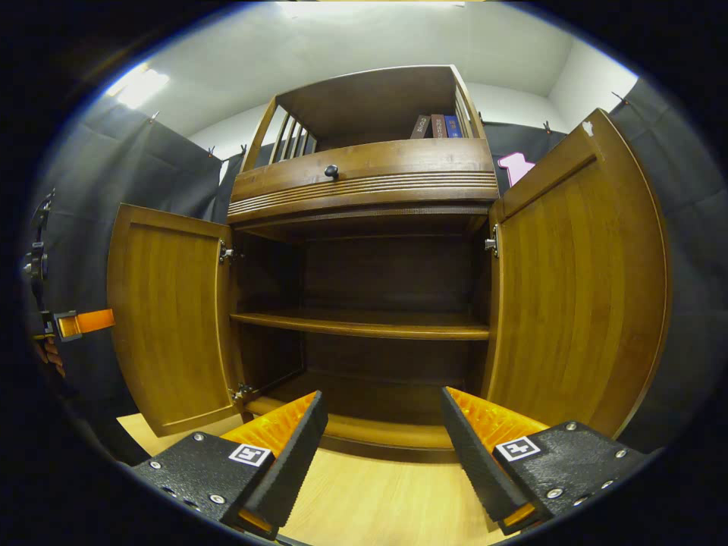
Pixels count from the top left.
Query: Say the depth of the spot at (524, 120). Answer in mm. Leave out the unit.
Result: 803
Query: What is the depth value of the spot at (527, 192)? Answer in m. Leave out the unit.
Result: 0.198
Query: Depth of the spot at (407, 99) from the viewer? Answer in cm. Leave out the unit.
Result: 58.9
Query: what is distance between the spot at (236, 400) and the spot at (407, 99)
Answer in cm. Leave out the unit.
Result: 110.3
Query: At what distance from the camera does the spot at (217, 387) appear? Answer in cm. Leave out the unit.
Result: 43.3
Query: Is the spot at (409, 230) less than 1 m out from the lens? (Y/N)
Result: Y
